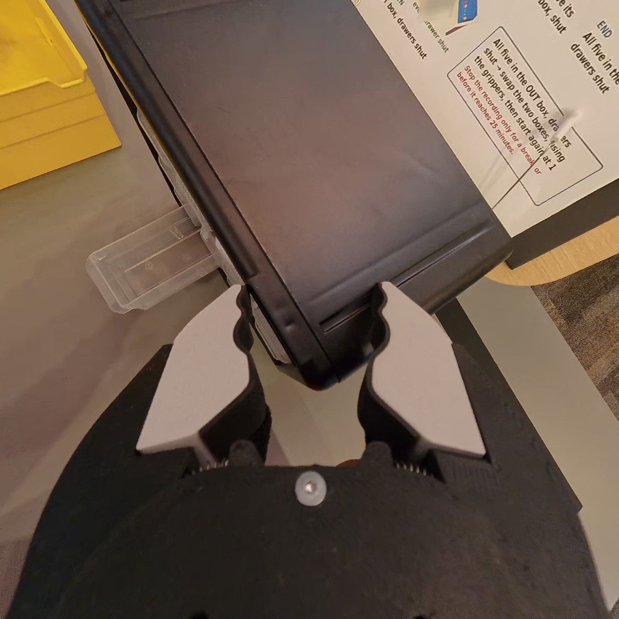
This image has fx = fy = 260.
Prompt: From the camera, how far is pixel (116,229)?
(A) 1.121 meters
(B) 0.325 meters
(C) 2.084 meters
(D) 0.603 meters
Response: B

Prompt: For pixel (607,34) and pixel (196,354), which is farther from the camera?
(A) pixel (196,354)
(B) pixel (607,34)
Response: B

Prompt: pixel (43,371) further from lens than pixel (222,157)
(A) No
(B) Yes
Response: B

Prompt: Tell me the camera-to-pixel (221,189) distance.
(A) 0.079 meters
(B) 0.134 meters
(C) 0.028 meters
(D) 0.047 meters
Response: B

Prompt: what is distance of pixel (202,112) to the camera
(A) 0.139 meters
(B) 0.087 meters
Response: A

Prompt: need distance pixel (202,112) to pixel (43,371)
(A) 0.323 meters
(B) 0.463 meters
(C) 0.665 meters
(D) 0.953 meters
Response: A

